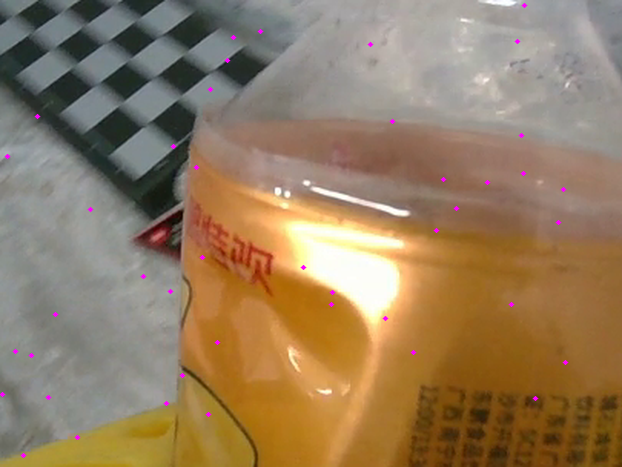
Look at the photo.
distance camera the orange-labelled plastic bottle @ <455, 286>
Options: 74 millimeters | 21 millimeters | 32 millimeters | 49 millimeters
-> 49 millimeters
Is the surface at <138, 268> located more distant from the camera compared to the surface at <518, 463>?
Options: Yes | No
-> Yes
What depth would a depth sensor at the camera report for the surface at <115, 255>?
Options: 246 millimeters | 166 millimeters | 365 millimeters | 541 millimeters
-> 541 millimeters
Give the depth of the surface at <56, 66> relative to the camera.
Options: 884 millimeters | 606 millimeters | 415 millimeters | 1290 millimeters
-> 606 millimeters
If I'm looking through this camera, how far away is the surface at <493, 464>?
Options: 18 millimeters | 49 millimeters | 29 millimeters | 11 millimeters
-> 49 millimeters
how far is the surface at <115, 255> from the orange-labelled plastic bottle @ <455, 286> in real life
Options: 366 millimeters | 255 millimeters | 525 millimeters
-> 525 millimeters
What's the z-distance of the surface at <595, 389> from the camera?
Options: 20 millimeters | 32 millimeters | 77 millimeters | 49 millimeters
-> 49 millimeters
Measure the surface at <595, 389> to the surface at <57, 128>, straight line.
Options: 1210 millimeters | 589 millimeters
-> 589 millimeters
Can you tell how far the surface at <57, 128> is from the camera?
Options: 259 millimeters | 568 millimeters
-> 568 millimeters
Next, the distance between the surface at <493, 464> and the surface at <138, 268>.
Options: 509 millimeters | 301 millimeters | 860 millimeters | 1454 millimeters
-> 509 millimeters
